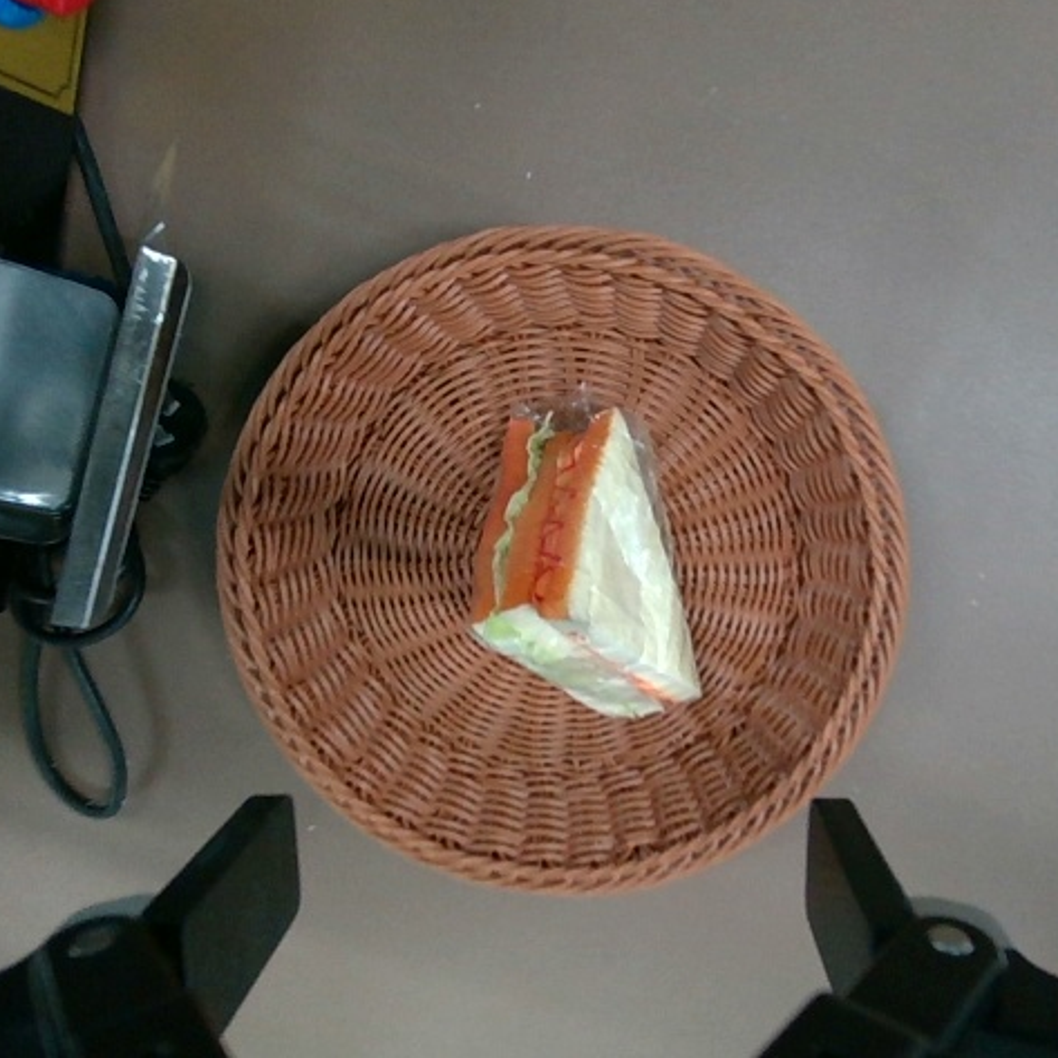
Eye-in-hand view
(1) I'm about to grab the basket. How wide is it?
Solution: 29 cm
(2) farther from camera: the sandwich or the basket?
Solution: The basket
